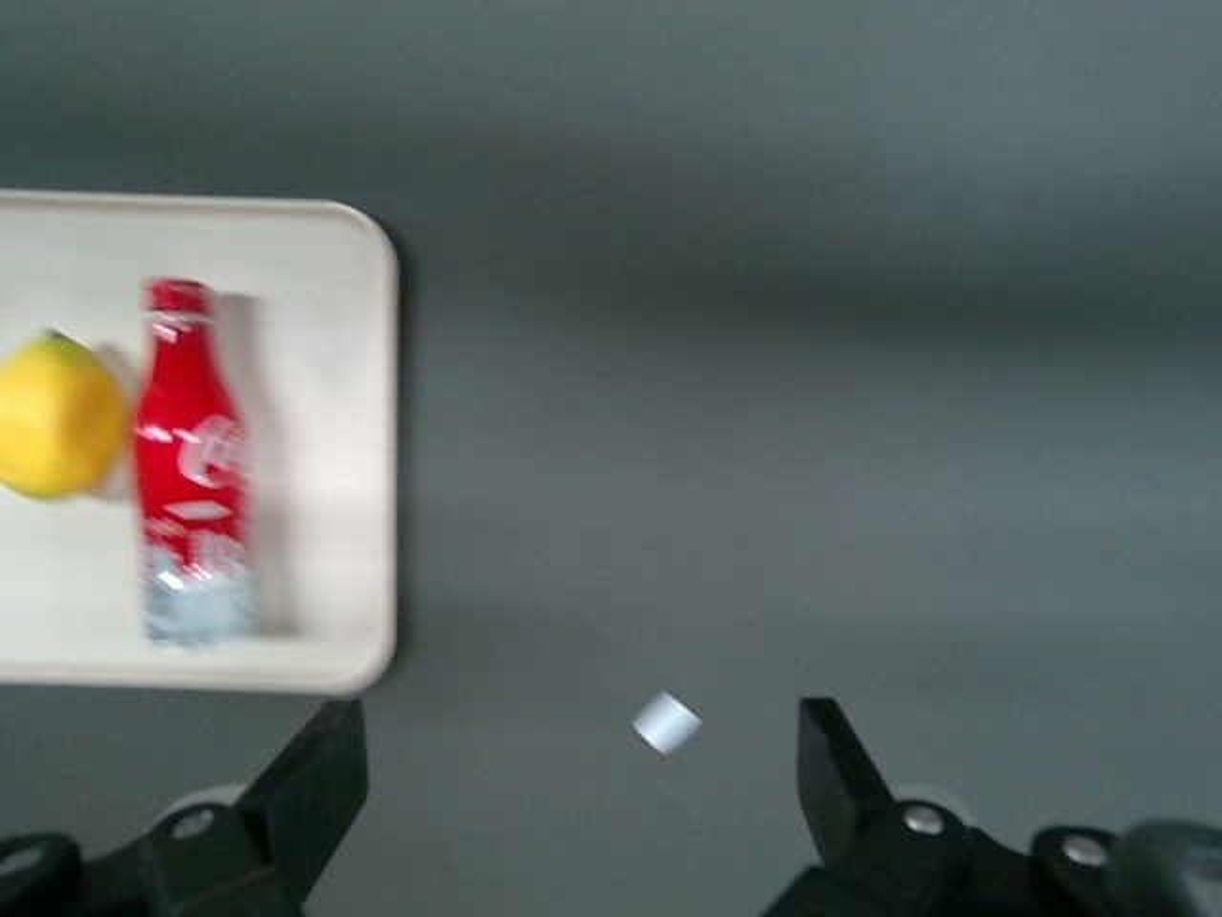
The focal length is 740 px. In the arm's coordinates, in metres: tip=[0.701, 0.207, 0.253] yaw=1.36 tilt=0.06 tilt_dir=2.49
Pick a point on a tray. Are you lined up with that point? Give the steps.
Tray: pixel (363, 383)
Going straight down, the gripper lands at: (594, 518)
Offset right in the picture ≈ -0.126 m
Offset up in the picture ≈ 0.079 m
Picture right, in the arm's axes = (cos(yaw), sin(yaw)) = (cos(1.36), sin(1.36)) = (0.209, 0.978)
Picture up, in the arm's axes = (-sin(yaw), cos(yaw)) = (-0.978, 0.209)
Move = offset right × picture right + offset up × picture up = -0.126 × (0.209, 0.978) + 0.079 × (-0.978, 0.209) = (-0.104, -0.107) m
Target = tip + move = (0.701, 0.207) + (-0.104, -0.107) = (0.597, 0.100) m
Distance to move = √((-0.104)² + (-0.107)²) = 0.149 m
Lined up (within 0.02 m)? 0.149 ≥ 0.02, so no
